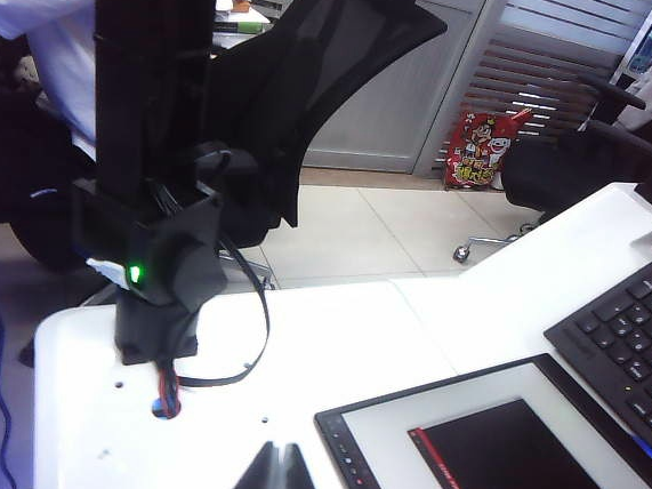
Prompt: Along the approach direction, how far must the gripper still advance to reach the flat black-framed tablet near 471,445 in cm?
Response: approximately 19.0 centimetres

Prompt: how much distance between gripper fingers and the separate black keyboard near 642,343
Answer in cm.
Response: approximately 44.7 centimetres

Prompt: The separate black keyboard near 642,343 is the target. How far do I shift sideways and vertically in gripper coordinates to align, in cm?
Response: right: 27.2 centimetres, down: 21.3 centimetres

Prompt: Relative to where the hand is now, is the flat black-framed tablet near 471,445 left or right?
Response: right

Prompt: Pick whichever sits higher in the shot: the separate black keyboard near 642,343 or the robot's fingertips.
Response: the separate black keyboard near 642,343

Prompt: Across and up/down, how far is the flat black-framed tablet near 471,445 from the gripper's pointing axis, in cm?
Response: right: 10.7 centimetres, down: 22.8 centimetres

